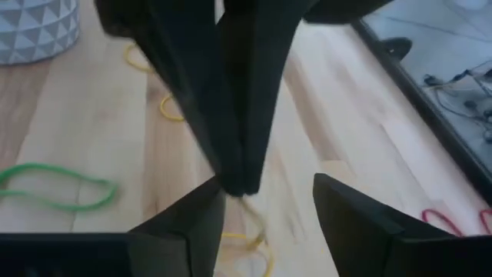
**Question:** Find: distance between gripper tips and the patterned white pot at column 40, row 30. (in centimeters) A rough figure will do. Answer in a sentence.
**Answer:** Measured at the fingertips, my distance to the patterned white pot at column 40, row 30 is 25 cm.

